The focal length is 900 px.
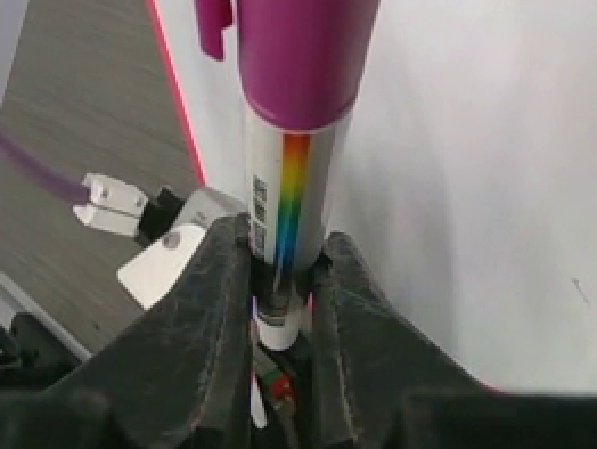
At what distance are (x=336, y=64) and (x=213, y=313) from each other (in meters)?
0.04

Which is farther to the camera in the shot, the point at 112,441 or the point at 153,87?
the point at 153,87

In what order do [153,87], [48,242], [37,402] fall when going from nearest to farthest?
[37,402] → [153,87] → [48,242]

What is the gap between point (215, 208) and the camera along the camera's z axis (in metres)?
0.29

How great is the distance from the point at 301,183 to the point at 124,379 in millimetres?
29

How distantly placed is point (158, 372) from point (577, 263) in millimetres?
232

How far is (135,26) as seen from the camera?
2.067ft

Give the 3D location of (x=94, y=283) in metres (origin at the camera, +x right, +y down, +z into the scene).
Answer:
(-0.144, 0.041, 0.640)

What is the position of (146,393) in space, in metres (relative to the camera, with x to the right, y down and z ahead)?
(-0.013, 0.014, 0.079)

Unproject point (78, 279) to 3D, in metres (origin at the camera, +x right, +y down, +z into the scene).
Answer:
(-0.160, 0.039, 0.656)

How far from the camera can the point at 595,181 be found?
27.2 centimetres

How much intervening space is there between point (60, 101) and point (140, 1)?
0.12 m

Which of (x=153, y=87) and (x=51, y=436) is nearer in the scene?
(x=51, y=436)

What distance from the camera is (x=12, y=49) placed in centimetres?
83.5

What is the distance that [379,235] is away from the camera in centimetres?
36.6

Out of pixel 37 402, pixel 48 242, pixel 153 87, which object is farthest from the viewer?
pixel 48 242

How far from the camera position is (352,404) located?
76 mm

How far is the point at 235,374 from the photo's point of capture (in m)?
0.09

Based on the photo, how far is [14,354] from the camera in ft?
2.24

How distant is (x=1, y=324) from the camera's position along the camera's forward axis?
725 millimetres

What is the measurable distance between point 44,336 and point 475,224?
0.44 metres
